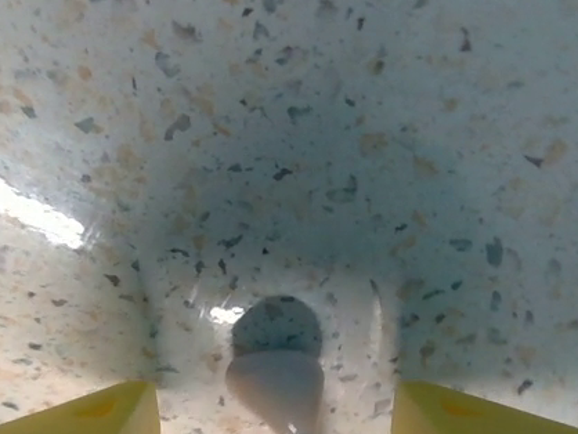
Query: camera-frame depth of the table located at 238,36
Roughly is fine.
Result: About 8 centimeters.
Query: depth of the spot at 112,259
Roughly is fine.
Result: About 9 centimeters.
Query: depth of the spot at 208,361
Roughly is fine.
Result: About 10 centimeters.
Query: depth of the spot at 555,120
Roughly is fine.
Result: About 8 centimeters.
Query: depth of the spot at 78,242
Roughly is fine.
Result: About 9 centimeters.
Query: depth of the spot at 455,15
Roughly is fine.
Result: About 7 centimeters.
